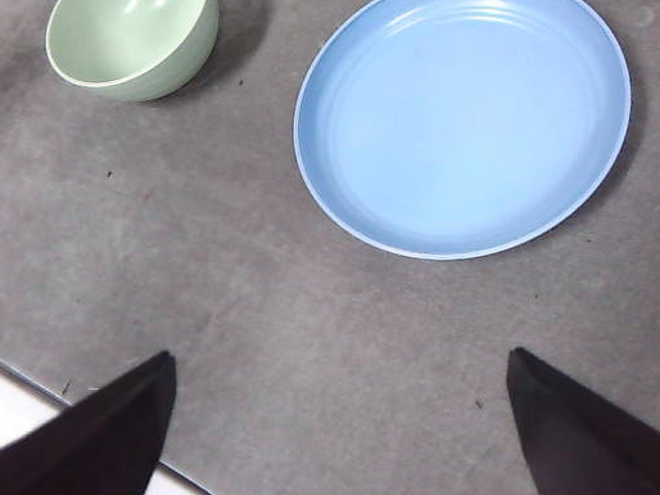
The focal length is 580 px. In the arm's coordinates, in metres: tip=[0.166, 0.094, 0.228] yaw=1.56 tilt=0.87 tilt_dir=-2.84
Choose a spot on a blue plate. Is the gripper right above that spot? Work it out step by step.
Blue plate: pixel (461, 116)
Going straight down, the gripper lands at: (474, 451)
Offset right in the picture ≈ 0.011 m (measured parallel to the ground, though from here the point appears left of the landing spot)
Offset up in the picture ≈ 0.201 m
Picture right, in the arm's axes = (cos(yaw), sin(yaw)) = (cos(1.56), sin(1.56)) = (0.011, 1.000)
Picture up, in the arm's axes = (-sin(yaw), cos(yaw)) = (-1.000, 0.011)
Move = offset right × picture right + offset up × picture up = 0.011 × (0.011, 1.000) + 0.201 × (-1.000, 0.011) = (-0.201, 0.013) m
New position = tip + move = (0.166, 0.094) + (-0.201, 0.013) = (-0.035, 0.107) m
Length of the move = √((-0.201)² + 0.013²) = 0.201 m
Lined up (within 0.02 m)? 0.201 ≥ 0.02, so no
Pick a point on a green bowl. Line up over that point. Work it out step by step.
Green bowl: pixel (132, 22)
Going straight down, the gripper lands at: (474, 451)
Offset right in the picture ≈ -0.241 m
Offset up in the picture ≈ 0.326 m
Picture right, in the arm's axes = (cos(yaw), sin(yaw)) = (cos(1.56), sin(1.56)) = (0.011, 1.000)
Picture up, in the arm's axes = (-sin(yaw), cos(yaw)) = (-1.000, 0.011)
Move = offset right × picture right + offset up × picture up = -0.241 × (0.011, 1.000) + 0.326 × (-1.000, 0.011) = (-0.329, -0.237) m
New position = tip + move = (0.166, 0.094) + (-0.329, -0.237) = (-0.163, -0.143) m
Length of the move = √((-0.329)² + (-0.237)²) = 0.405 m
Lined up before moving (within 0.02 m)? 0.405 ≥ 0.02, so no
